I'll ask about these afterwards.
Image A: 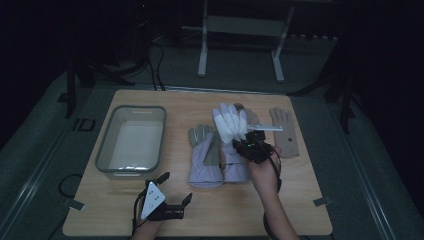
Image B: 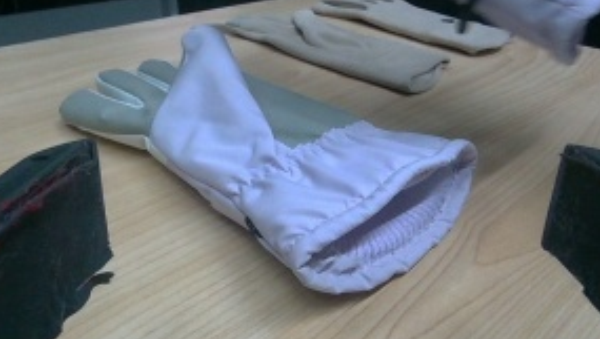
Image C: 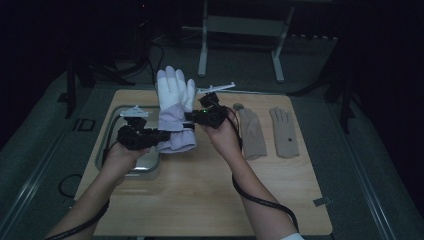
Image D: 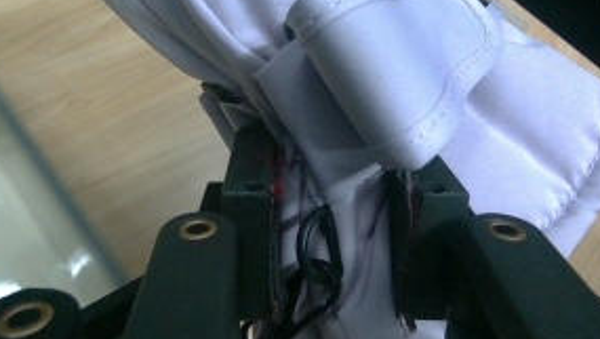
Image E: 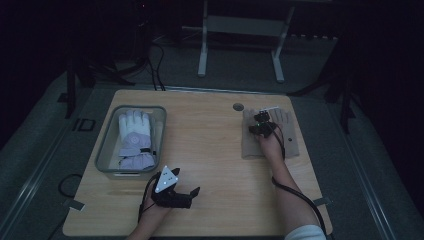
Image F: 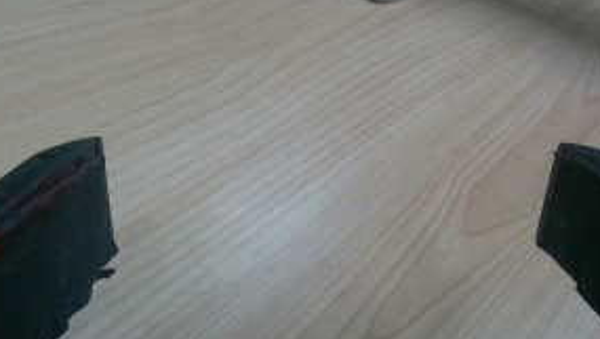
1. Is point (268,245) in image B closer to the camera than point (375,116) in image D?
No.
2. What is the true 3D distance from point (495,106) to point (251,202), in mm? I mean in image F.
About 138 mm.
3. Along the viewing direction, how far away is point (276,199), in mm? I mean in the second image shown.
About 174 mm.
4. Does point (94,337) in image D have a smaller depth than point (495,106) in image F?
Yes.
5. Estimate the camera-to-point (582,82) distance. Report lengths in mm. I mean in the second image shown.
About 376 mm.
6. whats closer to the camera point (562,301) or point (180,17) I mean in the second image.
Point (562,301).
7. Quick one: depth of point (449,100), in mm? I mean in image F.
About 228 mm.
